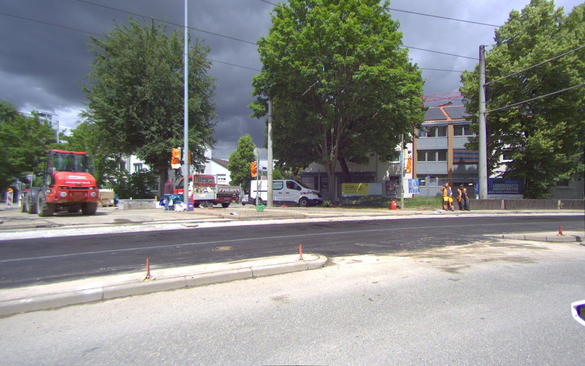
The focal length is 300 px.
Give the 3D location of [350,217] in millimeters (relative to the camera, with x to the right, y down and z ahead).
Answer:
(2378, 1317, 12813)

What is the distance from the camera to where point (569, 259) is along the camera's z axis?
239 inches

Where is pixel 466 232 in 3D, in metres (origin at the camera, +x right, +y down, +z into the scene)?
(5.21, 1.39, 9.12)

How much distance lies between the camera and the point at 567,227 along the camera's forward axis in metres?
10.3

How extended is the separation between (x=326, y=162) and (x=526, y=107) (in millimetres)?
14869

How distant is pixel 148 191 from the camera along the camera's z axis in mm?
38087

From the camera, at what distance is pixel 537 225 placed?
1072 centimetres

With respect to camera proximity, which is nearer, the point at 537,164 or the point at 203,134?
the point at 537,164

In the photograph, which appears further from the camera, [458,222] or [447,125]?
[447,125]

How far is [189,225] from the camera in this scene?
32.7 ft

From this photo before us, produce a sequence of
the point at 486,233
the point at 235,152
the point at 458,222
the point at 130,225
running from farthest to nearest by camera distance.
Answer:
the point at 235,152, the point at 458,222, the point at 130,225, the point at 486,233

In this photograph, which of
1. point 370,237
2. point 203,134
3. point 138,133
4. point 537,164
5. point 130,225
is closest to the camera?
point 370,237

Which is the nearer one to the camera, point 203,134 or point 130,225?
point 130,225

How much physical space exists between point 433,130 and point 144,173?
34459 mm

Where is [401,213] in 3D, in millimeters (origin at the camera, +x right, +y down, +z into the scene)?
(5079, 1316, 14291)

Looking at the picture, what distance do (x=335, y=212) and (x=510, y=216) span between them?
7.87 m

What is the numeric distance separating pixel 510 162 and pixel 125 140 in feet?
119

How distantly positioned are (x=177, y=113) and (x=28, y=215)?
30286 millimetres

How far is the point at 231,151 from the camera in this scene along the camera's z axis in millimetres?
50989

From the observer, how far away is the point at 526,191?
2288 centimetres

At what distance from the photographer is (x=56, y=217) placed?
11.2 metres

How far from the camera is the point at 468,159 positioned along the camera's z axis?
31934mm

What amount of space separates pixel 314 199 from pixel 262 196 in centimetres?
389
